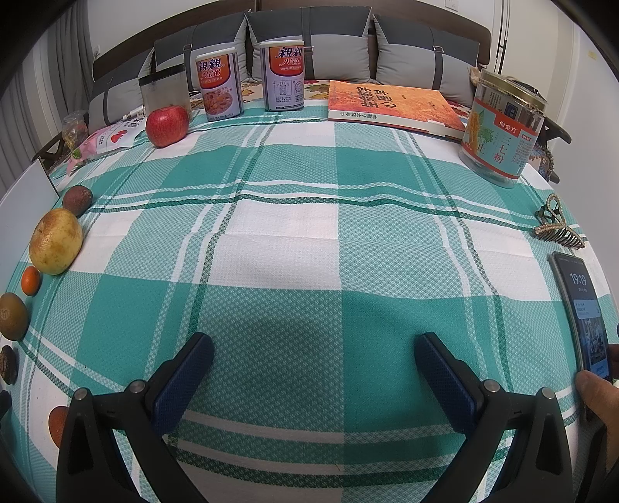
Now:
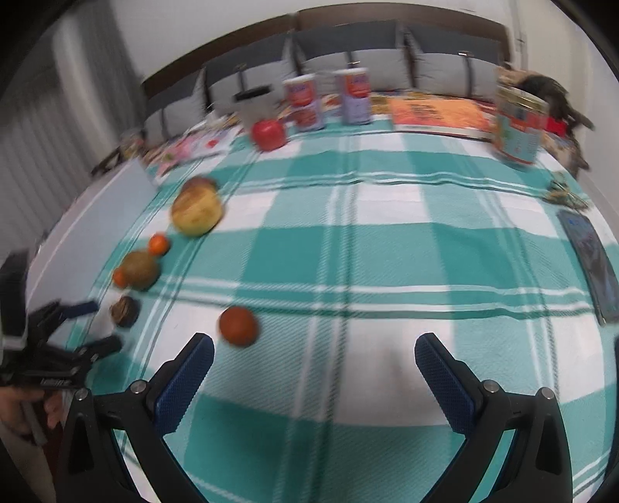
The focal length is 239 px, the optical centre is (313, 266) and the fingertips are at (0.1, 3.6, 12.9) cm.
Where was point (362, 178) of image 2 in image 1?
[250, 191]
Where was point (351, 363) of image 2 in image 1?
out of view
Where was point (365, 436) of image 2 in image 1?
out of view
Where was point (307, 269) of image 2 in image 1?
[133, 360]
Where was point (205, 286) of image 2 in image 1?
[53, 354]
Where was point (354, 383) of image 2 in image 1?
out of view
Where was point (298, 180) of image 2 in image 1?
[170, 194]
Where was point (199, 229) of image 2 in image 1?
[53, 269]
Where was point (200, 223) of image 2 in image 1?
[50, 263]
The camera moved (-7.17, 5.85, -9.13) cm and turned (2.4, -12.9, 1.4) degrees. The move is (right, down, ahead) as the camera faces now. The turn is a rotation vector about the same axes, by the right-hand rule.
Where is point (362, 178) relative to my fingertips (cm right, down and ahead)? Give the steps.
In image 1: (250, 191)
Lens distortion: too large to triangulate
Depth by eye ≈ 28.1 cm
Right of the camera ≈ 6.2 cm
Down from the camera ≈ -11.0 cm
Offset = (right, down, depth) - fingertips = (6.2, -11.0, 28.1) - (0.1, 3.6, 12.9) = (6.1, -14.6, 15.2) cm
Between the fingers? no
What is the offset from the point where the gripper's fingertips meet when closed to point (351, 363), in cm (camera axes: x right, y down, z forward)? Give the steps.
In image 1: out of view, so can't triangulate
Depth by eye ≈ 14.9 cm
Right of the camera ≈ 2.5 cm
Down from the camera ≈ 6.5 cm
Offset = (right, down, depth) - fingertips = (2.5, 6.5, 14.9) - (0.1, 3.6, 12.9) = (2.4, 2.9, 2.0) cm
Between the fingers? no
